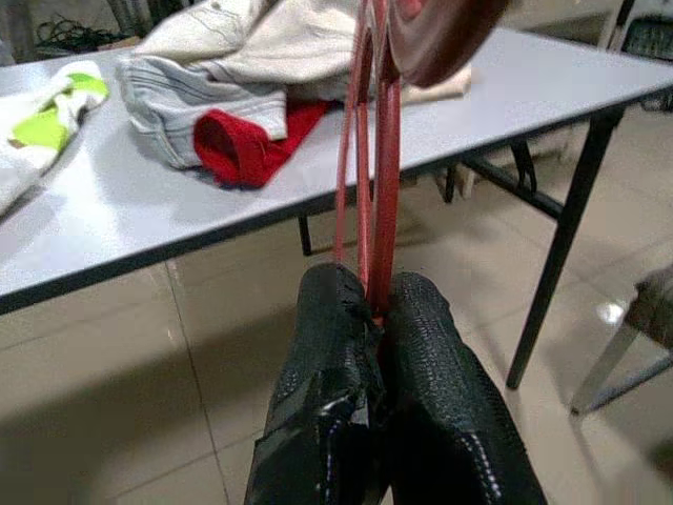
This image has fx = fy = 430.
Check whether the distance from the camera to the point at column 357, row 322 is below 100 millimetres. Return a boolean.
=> true
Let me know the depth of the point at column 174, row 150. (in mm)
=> 380
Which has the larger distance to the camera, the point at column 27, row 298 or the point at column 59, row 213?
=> point at column 59, row 213
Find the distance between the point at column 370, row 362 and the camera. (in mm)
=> 66
